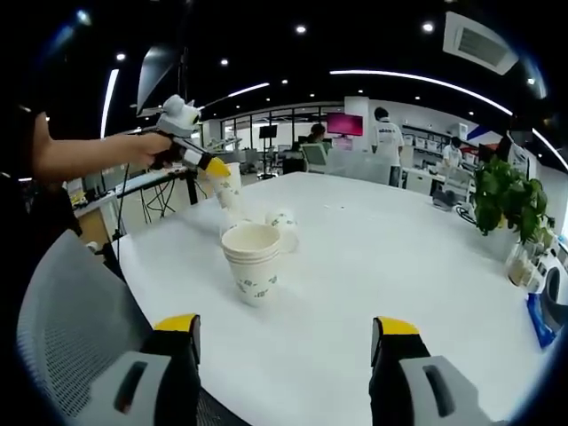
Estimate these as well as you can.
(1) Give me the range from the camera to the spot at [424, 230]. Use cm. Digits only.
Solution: 37.4
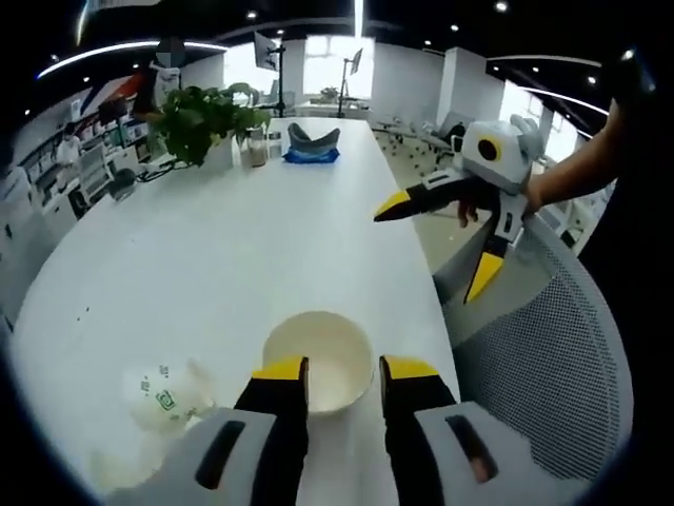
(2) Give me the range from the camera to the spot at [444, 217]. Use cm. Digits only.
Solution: 215.5
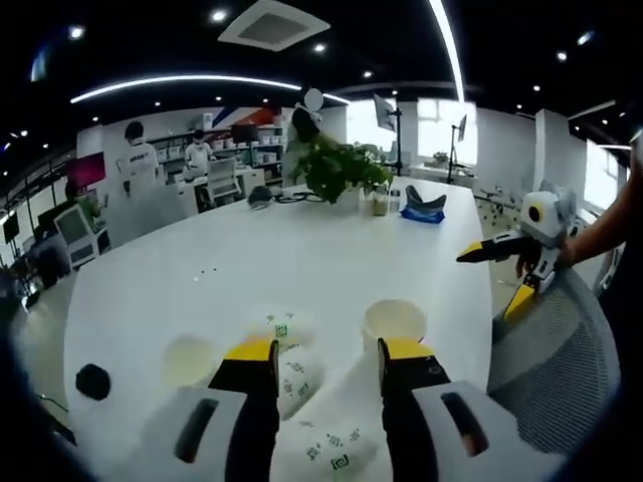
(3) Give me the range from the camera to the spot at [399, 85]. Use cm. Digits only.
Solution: 380.0
